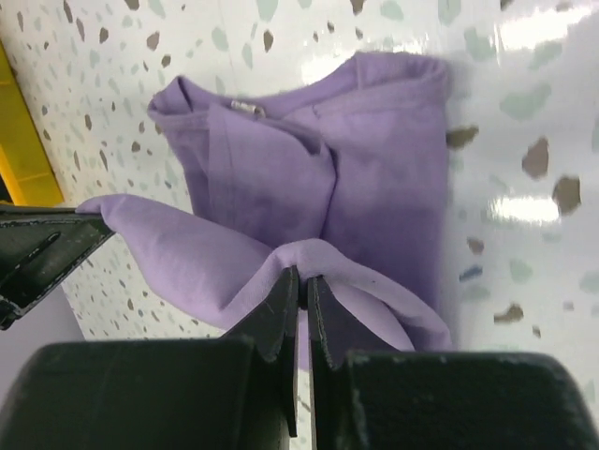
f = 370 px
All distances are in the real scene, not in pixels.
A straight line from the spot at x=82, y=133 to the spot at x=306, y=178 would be 13.5 inches long.
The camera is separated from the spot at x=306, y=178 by 10.1 inches.
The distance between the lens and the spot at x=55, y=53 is 16.2 inches.
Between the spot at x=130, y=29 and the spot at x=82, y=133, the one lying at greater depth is the spot at x=82, y=133.
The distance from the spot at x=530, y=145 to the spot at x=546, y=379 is 7.4 inches.
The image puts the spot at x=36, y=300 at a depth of 9.5 inches.
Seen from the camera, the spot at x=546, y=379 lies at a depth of 1.2 inches.
